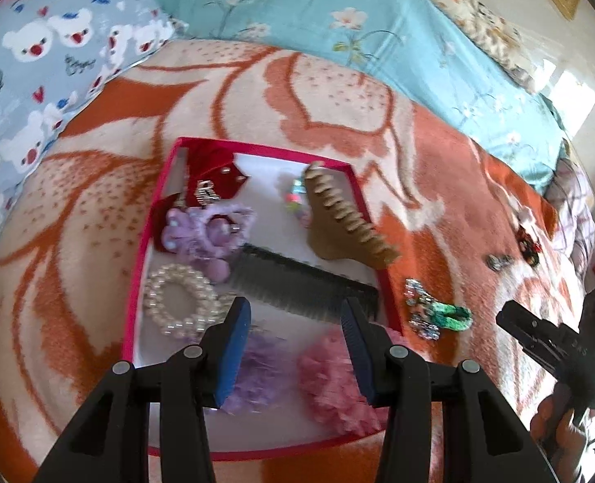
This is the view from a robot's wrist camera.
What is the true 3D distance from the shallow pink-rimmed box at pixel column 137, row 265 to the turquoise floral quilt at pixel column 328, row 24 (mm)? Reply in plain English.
The distance from the shallow pink-rimmed box at pixel column 137, row 265 to the turquoise floral quilt at pixel column 328, row 24 is 488 millimetres.
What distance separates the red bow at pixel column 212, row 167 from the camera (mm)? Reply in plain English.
The scene depth at the red bow at pixel column 212, row 167 is 224 millimetres.
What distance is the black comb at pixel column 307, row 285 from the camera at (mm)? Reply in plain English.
The black comb at pixel column 307, row 285 has a depth from the camera of 212 millimetres.
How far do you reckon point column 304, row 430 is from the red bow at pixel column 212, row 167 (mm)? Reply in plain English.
The actual distance between point column 304, row 430 and the red bow at pixel column 212, row 167 is close to 238 millimetres.
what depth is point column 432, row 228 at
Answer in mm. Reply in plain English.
From where the picture was taken, point column 432, row 228 is about 351 millimetres away.
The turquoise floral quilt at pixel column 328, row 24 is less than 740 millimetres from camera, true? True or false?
True
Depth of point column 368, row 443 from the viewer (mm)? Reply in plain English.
From the viewpoint of this photo, point column 368, row 443 is 155 millimetres away.
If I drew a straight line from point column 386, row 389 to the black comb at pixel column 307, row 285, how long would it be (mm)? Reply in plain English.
The distance from point column 386, row 389 to the black comb at pixel column 307, row 285 is 149 millimetres.
